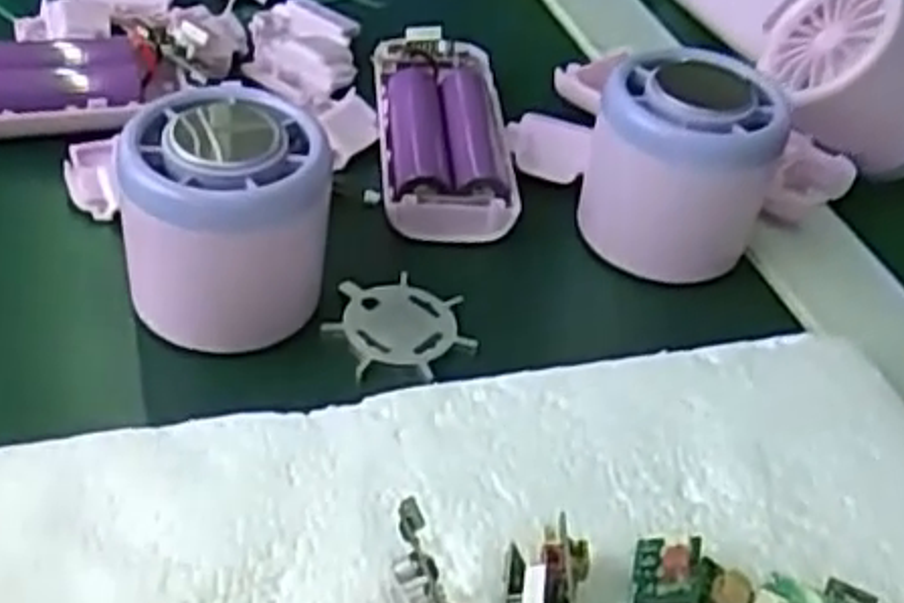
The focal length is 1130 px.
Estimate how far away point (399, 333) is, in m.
0.32
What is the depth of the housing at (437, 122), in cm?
38.5
